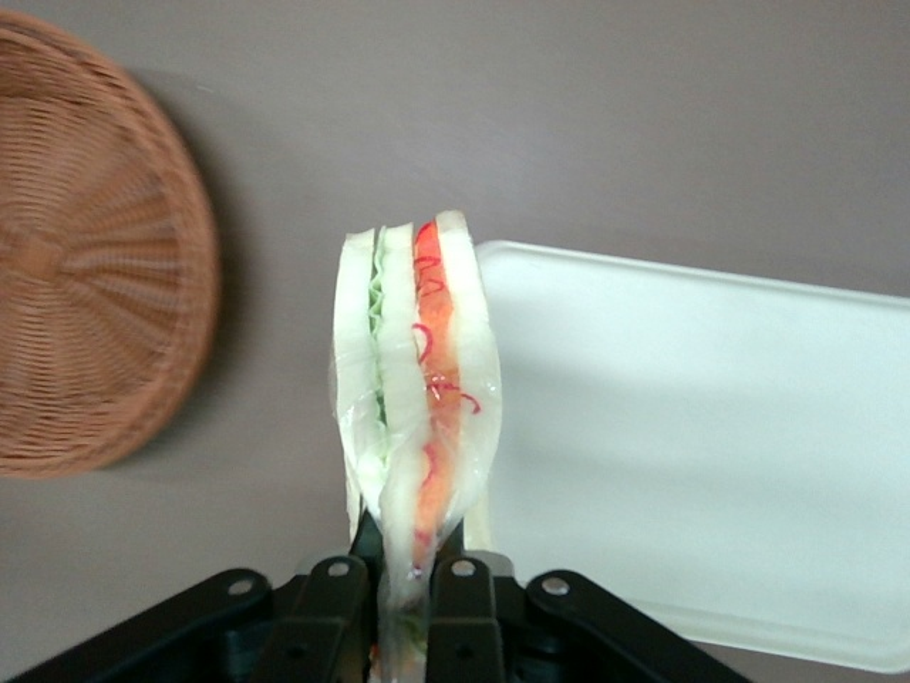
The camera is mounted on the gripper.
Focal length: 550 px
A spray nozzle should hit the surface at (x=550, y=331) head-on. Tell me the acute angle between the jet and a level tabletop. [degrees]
Roughly 90 deg

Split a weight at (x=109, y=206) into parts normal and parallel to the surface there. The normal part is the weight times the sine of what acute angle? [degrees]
Roughly 89 deg

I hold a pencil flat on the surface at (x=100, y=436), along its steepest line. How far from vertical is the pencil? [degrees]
Roughly 35 deg

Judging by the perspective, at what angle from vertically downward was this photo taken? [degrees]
Roughly 10 deg

